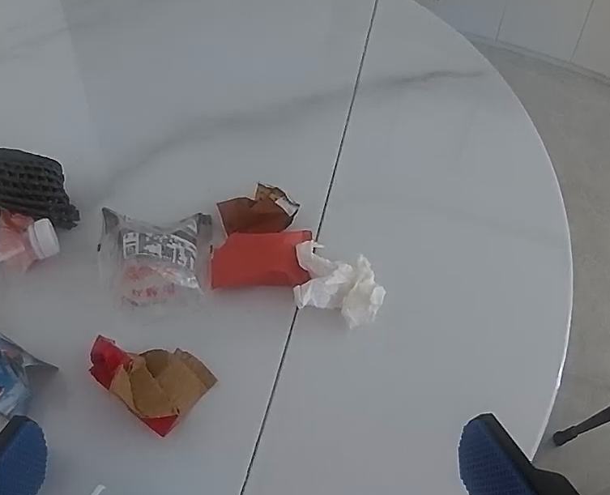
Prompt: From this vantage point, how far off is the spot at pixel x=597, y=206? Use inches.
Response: I'd estimate 61.5 inches.

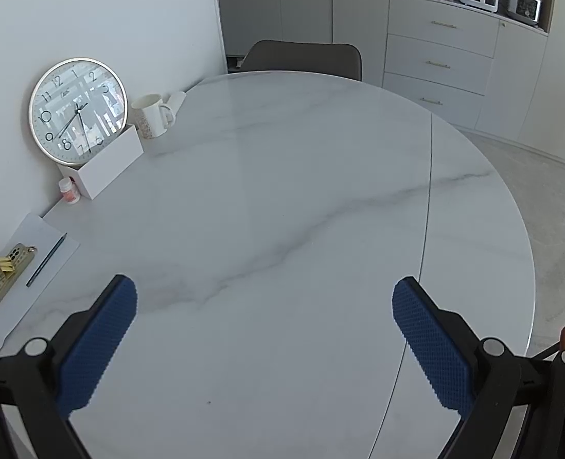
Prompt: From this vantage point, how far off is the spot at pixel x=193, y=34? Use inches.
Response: I'd estimate 35.6 inches.

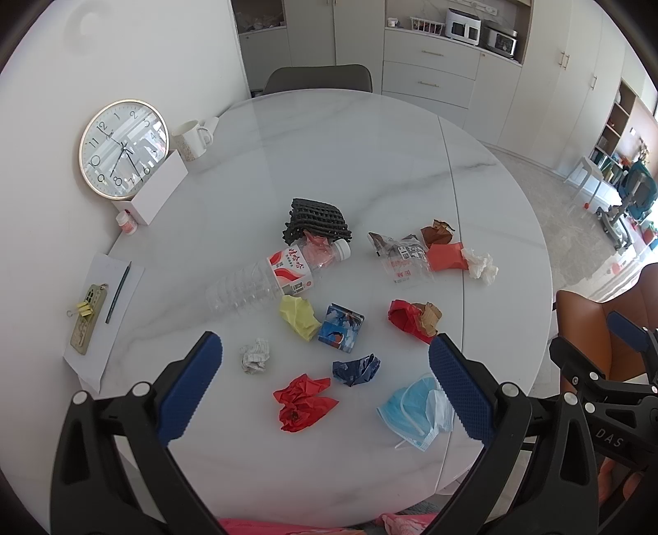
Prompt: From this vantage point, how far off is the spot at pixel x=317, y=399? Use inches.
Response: I'd estimate 11.2 inches.

